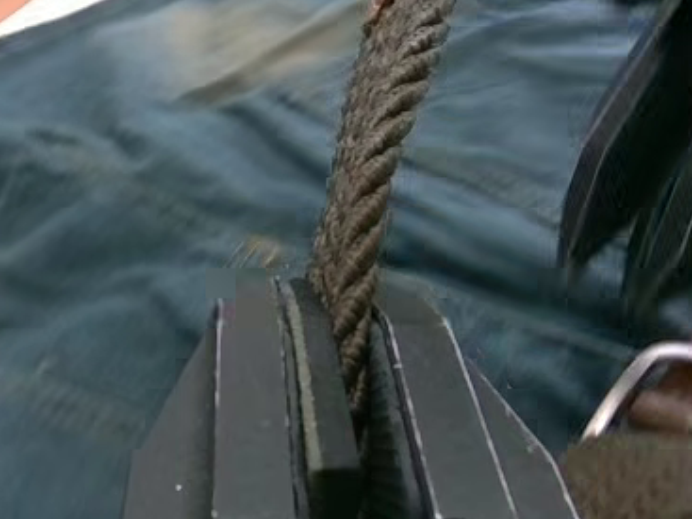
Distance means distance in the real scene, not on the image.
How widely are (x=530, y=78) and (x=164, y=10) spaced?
0.269 m

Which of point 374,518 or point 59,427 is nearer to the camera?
point 374,518

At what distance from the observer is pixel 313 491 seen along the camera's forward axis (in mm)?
61

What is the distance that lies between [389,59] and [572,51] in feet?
0.972

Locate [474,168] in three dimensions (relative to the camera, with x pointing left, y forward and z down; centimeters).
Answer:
(-5.0, 29.7, -3.5)

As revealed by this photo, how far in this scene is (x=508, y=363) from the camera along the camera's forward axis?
0.217 metres

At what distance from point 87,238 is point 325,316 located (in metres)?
0.234

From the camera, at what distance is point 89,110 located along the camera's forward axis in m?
0.379

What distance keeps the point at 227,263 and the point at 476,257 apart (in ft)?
0.290

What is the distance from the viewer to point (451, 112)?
335mm

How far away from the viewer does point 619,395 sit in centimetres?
18.4

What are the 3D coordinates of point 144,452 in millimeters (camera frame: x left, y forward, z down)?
(17, 61, 17)

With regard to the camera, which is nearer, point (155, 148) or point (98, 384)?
point (98, 384)

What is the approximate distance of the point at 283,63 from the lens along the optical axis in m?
0.390

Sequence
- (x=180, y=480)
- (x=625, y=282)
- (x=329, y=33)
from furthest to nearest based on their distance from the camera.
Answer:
(x=329, y=33), (x=625, y=282), (x=180, y=480)

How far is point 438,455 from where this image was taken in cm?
6.2

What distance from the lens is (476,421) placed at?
0.216 ft

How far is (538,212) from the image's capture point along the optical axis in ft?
0.882

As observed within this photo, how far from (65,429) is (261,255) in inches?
3.61

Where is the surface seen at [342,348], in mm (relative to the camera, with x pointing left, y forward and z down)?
(0, 74, 9)

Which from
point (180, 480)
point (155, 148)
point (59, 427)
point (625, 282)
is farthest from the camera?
point (155, 148)

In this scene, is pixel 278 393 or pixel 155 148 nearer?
pixel 278 393

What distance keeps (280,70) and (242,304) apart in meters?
0.325
